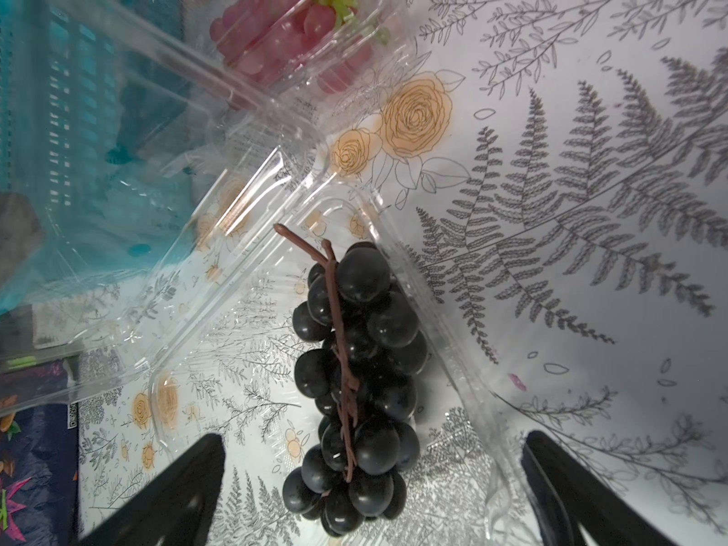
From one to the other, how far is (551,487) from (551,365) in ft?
0.172

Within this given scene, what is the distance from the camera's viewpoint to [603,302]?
0.117 m

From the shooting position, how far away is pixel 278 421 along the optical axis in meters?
0.200

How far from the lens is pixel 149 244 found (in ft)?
0.734

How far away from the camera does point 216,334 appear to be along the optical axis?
23.8 cm

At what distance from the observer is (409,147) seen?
0.533ft

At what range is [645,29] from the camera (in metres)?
0.115

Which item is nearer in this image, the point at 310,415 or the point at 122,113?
the point at 310,415

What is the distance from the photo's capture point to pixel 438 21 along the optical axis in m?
0.158

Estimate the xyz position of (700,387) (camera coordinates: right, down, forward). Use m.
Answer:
(0.115, 0.037, 0.102)

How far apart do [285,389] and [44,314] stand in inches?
18.22

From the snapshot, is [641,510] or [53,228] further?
[53,228]

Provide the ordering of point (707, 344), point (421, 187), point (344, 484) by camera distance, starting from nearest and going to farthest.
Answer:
1. point (707, 344)
2. point (344, 484)
3. point (421, 187)

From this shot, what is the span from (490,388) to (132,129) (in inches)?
10.57

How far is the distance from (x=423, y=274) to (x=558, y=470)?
9.1cm

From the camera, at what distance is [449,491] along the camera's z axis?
0.468ft

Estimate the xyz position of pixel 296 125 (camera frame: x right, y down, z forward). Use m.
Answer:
(-0.045, -0.092, 0.205)
